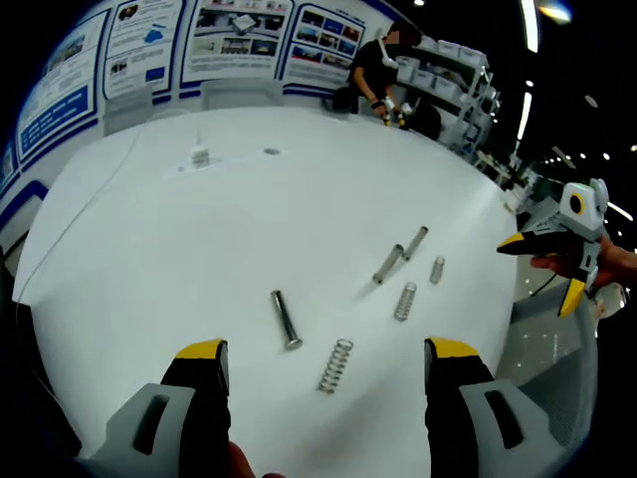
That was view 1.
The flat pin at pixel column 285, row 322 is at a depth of 17.9 cm.
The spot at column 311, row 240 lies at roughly 27.6 cm from the camera.
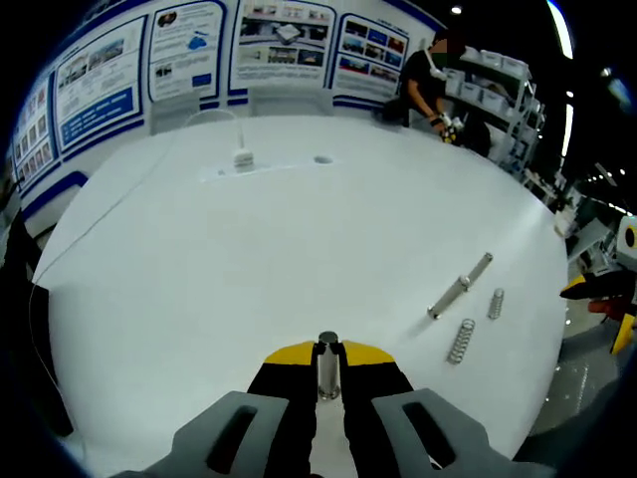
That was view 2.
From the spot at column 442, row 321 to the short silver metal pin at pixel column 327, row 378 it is 14.3 cm.
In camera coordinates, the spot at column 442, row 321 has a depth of 18.9 cm.
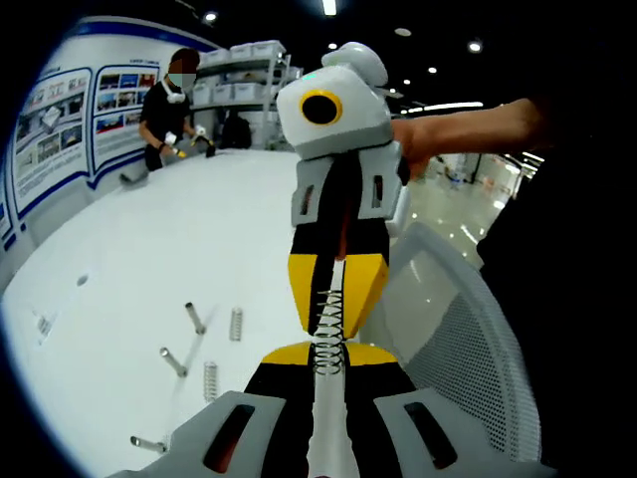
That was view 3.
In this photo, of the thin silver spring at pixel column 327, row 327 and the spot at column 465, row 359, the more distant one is the spot at column 465, row 359.
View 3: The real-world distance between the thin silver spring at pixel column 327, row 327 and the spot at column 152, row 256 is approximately 44.7 cm.
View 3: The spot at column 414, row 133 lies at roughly 17.2 cm from the camera.
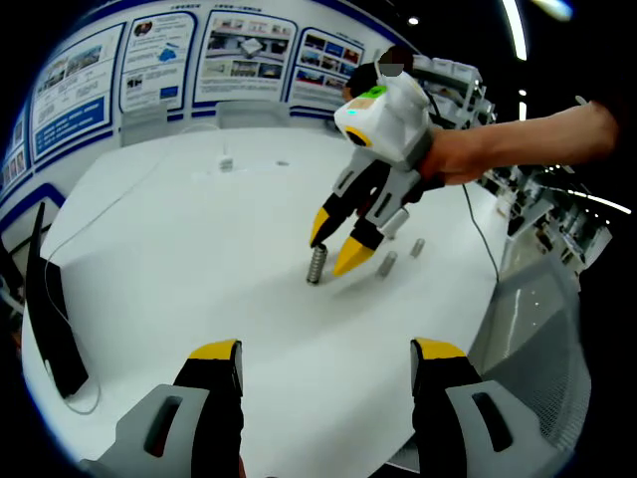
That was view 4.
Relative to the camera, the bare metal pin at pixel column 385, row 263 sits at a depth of 30.1 cm.
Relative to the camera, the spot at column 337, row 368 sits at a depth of 18.2 cm.
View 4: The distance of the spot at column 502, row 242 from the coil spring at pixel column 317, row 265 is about 69.9 cm.
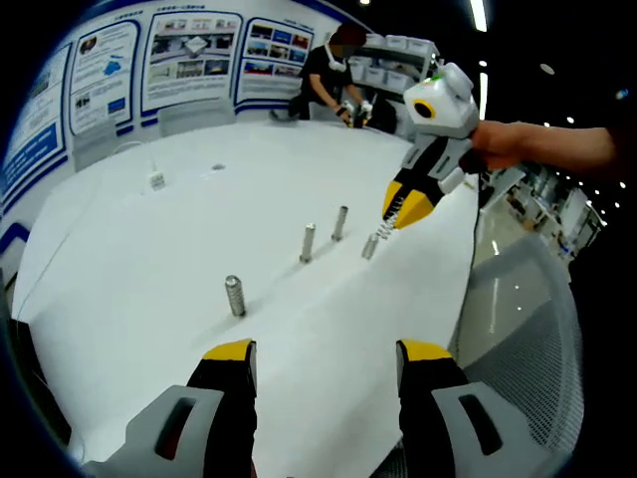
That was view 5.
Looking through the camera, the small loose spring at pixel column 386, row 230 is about 23.3 cm away.
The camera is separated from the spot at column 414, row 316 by 24.9 cm.
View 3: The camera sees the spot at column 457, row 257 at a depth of 23.7 cm.
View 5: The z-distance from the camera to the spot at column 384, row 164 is 74.7 cm.
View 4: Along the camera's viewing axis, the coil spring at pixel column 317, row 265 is 23.6 cm out.
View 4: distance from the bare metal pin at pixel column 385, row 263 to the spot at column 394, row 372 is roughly 16.0 cm
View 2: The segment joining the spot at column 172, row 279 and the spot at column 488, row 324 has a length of 36.7 cm.
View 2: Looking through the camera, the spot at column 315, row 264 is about 22.6 cm away.
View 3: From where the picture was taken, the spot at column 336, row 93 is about 10.5 cm away.
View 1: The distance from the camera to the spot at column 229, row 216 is 27.1 cm.
